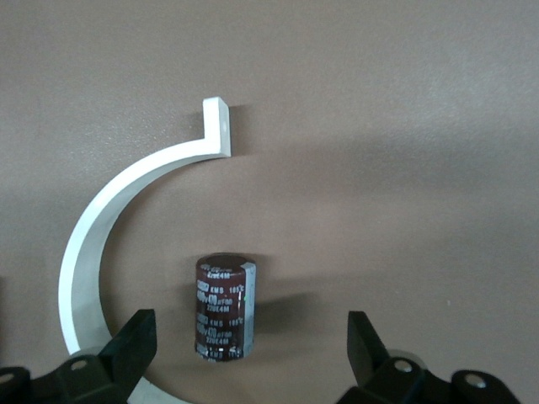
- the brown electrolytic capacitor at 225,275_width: 2.7 cm.
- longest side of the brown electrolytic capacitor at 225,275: 5.1 cm.
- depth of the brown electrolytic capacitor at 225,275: 14.9 cm.
